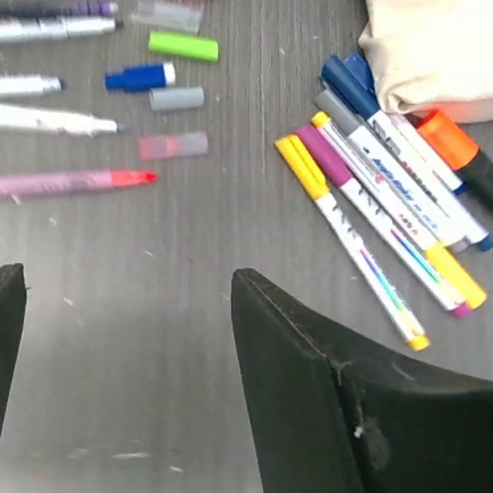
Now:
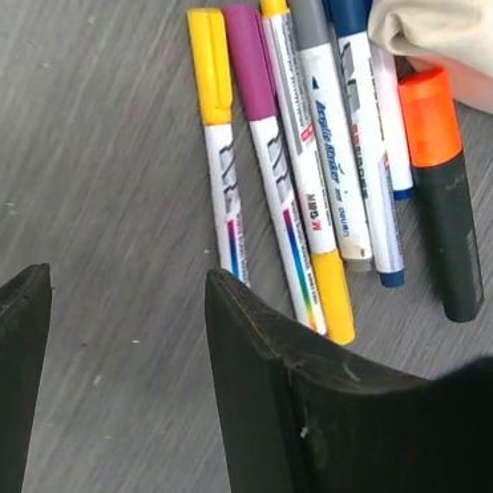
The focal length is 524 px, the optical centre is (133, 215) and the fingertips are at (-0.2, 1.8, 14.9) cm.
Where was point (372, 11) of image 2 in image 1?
[378, 98]
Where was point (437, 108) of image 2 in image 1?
[448, 131]
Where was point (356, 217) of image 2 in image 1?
[437, 216]
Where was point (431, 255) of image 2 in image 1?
out of view
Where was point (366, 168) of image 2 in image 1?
[425, 183]
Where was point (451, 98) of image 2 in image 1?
[453, 123]
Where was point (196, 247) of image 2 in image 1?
[346, 277]
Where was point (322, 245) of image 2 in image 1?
[426, 242]
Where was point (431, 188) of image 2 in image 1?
[473, 178]
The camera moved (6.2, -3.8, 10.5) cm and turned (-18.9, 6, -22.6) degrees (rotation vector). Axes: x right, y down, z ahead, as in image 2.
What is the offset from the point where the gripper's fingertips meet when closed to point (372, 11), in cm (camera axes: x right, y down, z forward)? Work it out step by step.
Match in image 1: (378, 98)
Lens distortion: small
Without the rotation = (378, 98) rotated by (18.9, -6, 22.6) degrees = (398, 16)
Parallax in x = 398 − 372 = 26 px
Pixels from centre = 398 − 133 = 265 px
Depth = (focal length × move right − pixels from centre × move ahead) / parallax = (524 × 6.2 − 265 × 10.5) / 26 = (3248.8 − 2782.5) / 26 = 466.3 / 26 = 17.9 cm
Right of the camera ≈ 8.3 cm
Down from the camera ≈ -7.1 cm
From the fingertips = (right, down, depth) − fingertips = (8.3, -7.1, 17.9) − (-0.2, 1.8, 14.9) = (8.5, -8.9, 3.0) cm
If I closed now, would that point be between the fingertips? no
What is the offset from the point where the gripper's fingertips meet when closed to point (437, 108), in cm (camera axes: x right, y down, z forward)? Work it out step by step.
Match in image 1: (448, 131)
Lens distortion: small
Without the rotation = (448, 131) rotated by (18.9, -6, 22.6) degrees = (439, 79)
Parallax in y = 79 − 108 = -29 px
Pixels from centre = 79 − 215 = -136 px
Depth = (focal length × move down − pixels from centre × move ahead) / parallax = (524 × (-3.8) − (-136) × 10.5) / (-29) = (-1991.2 − (-1428)) / (-29) = -563.2 / (-29) = 19.4 cm
Right of the camera = (x − centre x) × depth / focal length = (437 − 133) × 19.4 / 524 = 11.3 cm
Down from the camera = (y − centre y) × depth / focal length = (108 − 215) × 19.4 / 524 = -4.0 cm
From the fingertips = (right, down, depth) − fingertips = (11.3, -4.0, 19.4) − (-0.2, 1.8, 14.9) = (11.5, -5.8, 4.5) cm
If I closed now, would that point be between the fingertips? no
